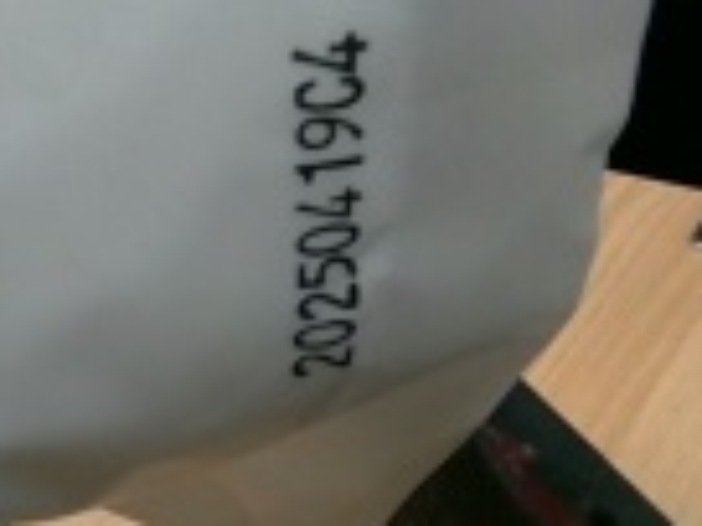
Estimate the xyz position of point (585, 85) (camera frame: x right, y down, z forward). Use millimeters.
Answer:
(12, -10, 69)

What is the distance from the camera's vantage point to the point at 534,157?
6.9cm

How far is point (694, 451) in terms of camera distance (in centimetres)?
27.4

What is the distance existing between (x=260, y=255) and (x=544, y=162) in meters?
0.018

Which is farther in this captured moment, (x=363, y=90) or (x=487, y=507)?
(x=487, y=507)

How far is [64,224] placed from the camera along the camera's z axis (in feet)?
0.192

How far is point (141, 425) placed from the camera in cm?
6.5

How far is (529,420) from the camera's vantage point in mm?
92

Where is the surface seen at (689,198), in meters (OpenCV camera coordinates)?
(0.101, -0.019, 0.385)

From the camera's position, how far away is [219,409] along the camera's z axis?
0.067m

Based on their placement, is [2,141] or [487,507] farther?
[487,507]

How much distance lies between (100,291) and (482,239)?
0.074ft

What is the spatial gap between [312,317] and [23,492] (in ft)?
0.070

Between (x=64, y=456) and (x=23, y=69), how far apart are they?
2.3 centimetres

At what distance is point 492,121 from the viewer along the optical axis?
0.066m

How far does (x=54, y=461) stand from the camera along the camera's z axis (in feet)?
0.215

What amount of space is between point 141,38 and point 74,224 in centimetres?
1.0

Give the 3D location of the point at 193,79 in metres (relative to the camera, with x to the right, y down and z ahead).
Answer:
(-0.008, -0.010, 0.059)

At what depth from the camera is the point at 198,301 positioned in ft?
0.203
